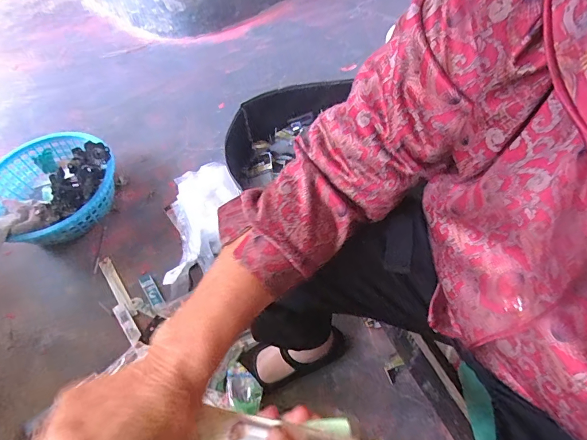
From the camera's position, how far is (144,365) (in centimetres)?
24.1

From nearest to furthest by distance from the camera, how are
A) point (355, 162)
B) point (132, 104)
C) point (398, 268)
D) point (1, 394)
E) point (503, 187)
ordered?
point (503, 187), point (355, 162), point (398, 268), point (1, 394), point (132, 104)

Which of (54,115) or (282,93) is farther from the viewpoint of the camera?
(54,115)

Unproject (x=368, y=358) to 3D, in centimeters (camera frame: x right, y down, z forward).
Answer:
(14.3, 26.3, 71.0)

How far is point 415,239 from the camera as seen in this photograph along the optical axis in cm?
37.5

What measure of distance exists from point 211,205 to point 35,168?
0.513 m

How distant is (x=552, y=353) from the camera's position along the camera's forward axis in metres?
0.218

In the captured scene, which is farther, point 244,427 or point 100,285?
point 100,285

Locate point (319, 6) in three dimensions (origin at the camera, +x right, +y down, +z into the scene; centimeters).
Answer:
(10.3, -86.6, 151.6)

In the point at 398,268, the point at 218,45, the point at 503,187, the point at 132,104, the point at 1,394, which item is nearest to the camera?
the point at 503,187

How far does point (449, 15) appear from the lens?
0.214m

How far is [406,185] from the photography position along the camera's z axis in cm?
30.0

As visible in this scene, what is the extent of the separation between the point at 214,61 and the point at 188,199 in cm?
65.4

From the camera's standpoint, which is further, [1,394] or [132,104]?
[132,104]

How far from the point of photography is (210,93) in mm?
1226

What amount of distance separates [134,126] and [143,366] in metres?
1.078

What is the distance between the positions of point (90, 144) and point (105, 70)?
543mm

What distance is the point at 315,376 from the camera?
69.8cm

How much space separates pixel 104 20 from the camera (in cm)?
156.3

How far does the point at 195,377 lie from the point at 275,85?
112.1 centimetres

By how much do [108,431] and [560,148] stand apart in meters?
0.280

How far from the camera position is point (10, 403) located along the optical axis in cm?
76.4

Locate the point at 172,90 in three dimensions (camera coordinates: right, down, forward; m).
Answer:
(-0.402, -0.430, 1.247)
